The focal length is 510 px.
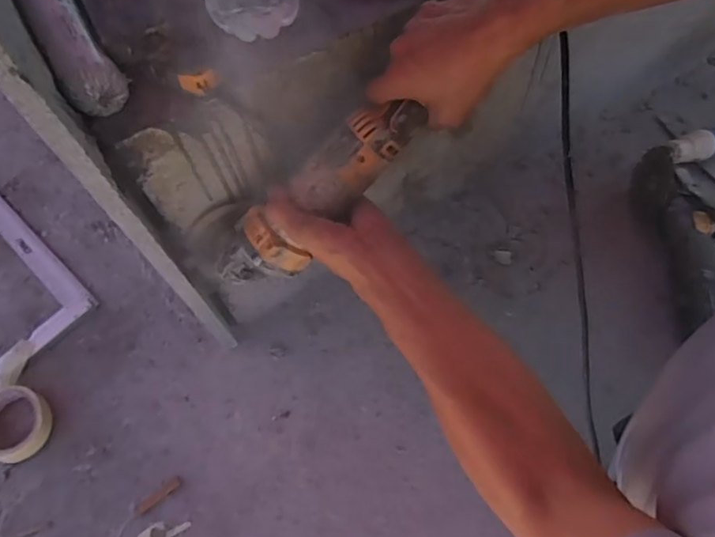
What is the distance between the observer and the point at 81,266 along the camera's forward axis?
84.5cm

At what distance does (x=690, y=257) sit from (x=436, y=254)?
1.118 feet

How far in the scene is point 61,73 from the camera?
448mm

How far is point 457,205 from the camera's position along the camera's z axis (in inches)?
32.19

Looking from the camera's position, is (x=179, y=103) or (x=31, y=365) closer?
(x=179, y=103)

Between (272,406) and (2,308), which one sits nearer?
(272,406)

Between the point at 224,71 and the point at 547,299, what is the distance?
52.4cm

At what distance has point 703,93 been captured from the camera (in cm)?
91.3

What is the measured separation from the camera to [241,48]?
488 millimetres

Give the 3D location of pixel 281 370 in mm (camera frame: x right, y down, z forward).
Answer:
(-103, 139, 714)

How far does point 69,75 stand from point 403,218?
0.48 m

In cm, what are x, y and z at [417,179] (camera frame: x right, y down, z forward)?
(8.9, -13.1, 75.1)

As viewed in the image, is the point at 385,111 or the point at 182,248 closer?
the point at 385,111

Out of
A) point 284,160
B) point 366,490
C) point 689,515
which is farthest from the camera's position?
point 366,490

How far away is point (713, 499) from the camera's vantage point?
0.23 metres

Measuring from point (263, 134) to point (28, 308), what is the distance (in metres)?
0.55

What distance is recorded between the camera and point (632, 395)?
646mm

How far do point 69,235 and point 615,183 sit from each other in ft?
3.01

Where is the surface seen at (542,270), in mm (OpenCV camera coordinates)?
(276, 2, 755)

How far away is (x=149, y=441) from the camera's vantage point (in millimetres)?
702

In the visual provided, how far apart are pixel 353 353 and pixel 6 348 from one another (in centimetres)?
52.5

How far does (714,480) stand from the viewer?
23.7 cm

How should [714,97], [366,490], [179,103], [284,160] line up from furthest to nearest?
[714,97], [366,490], [284,160], [179,103]
